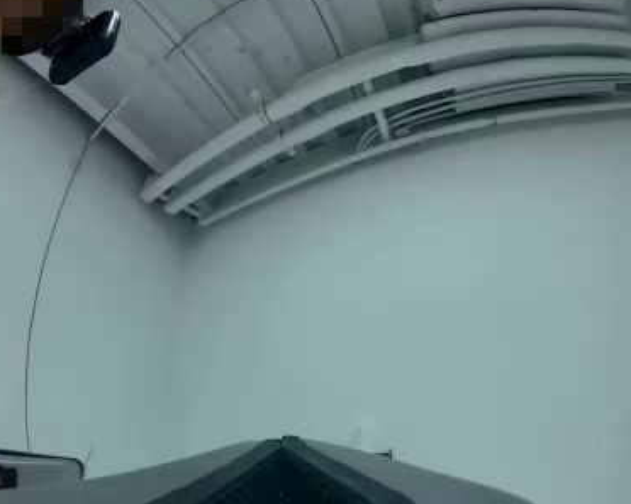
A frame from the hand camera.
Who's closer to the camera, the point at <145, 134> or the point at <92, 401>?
The point at <92, 401>
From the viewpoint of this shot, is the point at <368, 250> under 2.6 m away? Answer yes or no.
Yes
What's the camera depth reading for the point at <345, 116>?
1.2 m
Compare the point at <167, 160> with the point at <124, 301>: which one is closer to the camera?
The point at <124, 301>
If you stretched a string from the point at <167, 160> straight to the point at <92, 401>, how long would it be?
1.4 m
